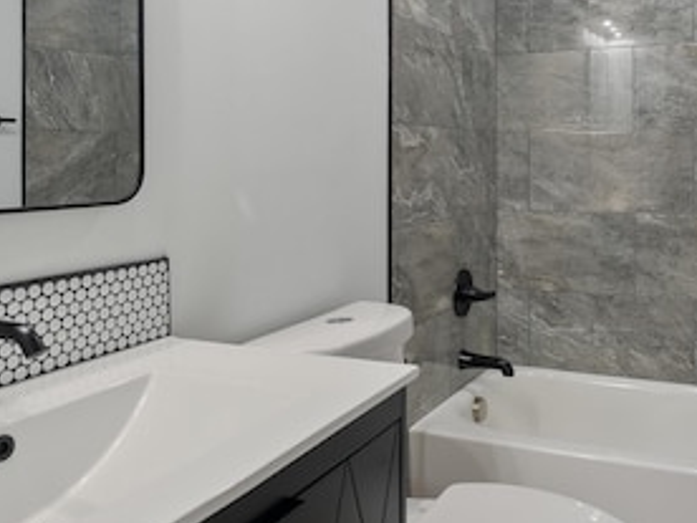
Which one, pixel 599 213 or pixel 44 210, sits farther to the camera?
pixel 599 213

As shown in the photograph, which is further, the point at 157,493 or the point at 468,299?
the point at 468,299

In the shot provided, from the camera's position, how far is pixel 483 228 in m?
2.85

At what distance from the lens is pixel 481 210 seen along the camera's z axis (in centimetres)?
282

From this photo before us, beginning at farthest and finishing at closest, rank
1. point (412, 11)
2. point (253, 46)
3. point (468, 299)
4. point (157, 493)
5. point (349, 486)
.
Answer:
point (468, 299), point (412, 11), point (253, 46), point (349, 486), point (157, 493)

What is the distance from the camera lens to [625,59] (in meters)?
2.64

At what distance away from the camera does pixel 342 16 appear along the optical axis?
1945mm

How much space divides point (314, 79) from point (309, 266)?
18.1 inches

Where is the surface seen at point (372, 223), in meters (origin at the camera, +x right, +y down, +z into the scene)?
(0.08, -0.11, 2.12)

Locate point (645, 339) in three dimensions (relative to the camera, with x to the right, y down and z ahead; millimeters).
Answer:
(1118, 294, 2735)

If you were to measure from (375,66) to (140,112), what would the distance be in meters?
0.87

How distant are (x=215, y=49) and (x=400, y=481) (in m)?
0.91

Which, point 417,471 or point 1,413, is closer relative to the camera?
point 1,413

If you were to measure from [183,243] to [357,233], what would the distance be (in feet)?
2.06

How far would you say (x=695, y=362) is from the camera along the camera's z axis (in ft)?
8.68

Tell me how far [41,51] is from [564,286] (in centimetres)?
214

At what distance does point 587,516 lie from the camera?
1.74m

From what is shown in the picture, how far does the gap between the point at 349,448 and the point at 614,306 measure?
1954 mm

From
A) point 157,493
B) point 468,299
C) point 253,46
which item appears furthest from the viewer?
point 468,299

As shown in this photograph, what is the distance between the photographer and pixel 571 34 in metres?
2.73

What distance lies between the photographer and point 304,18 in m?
1.81

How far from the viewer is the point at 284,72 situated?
1.76 metres

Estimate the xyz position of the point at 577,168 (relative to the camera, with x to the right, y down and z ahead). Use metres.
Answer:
(0.89, -0.36, 2.79)
